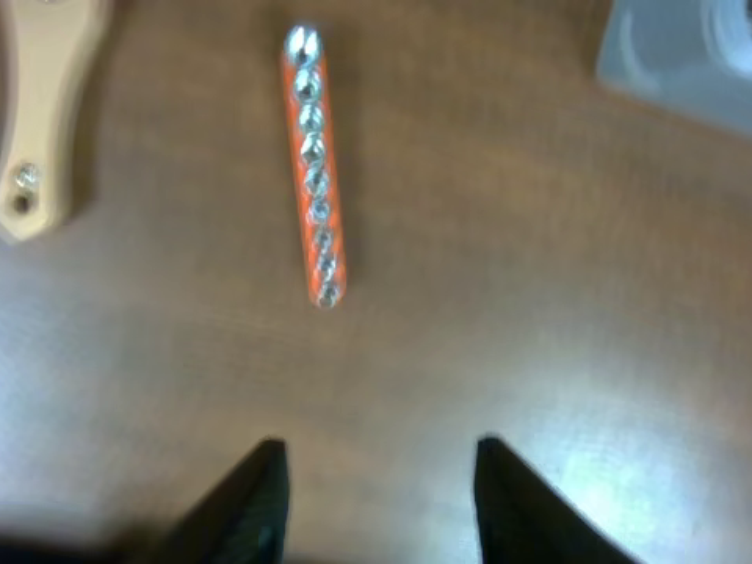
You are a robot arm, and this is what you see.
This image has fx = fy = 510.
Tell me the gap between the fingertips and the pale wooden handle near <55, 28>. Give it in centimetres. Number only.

22.1

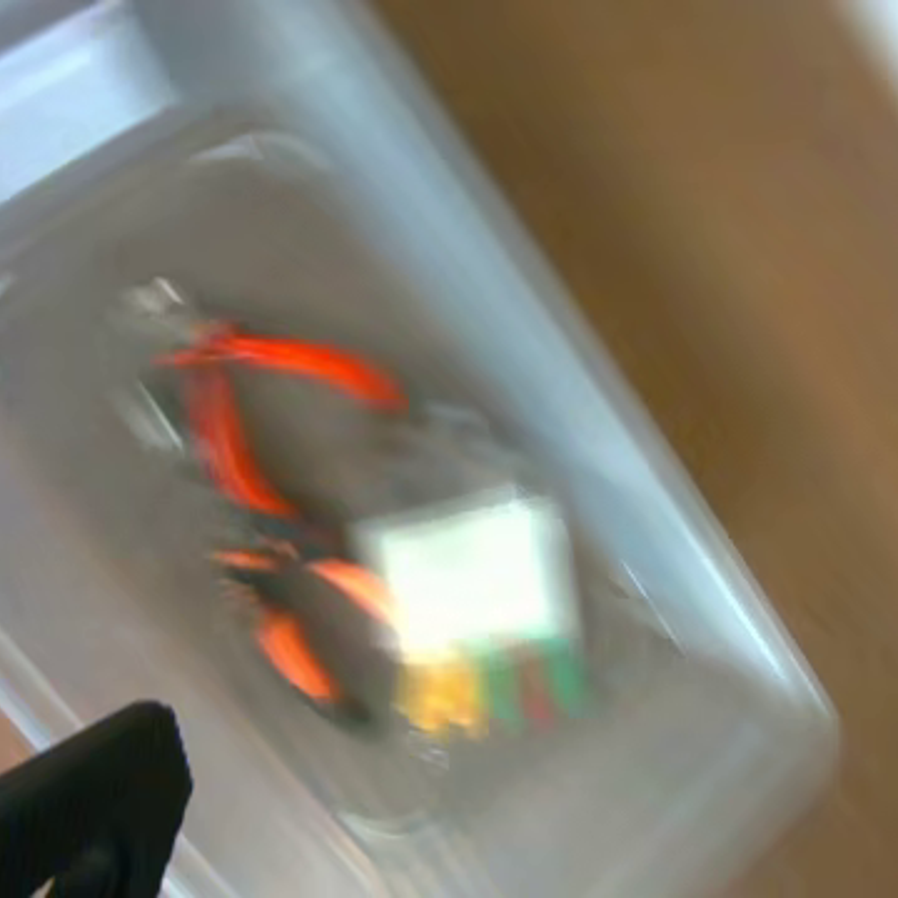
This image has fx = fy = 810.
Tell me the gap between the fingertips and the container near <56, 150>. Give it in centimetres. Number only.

28.1

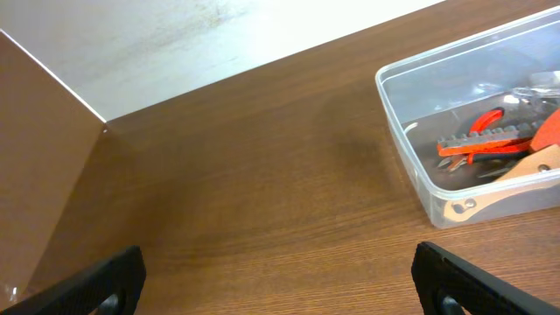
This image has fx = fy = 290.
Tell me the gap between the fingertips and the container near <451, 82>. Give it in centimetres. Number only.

36.7

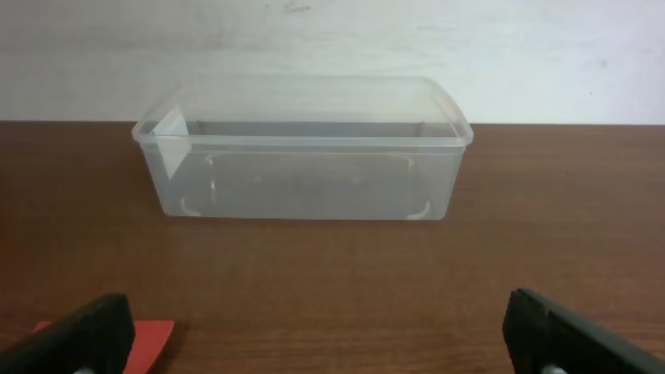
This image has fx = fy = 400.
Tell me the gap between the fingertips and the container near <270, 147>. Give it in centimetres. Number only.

27.0

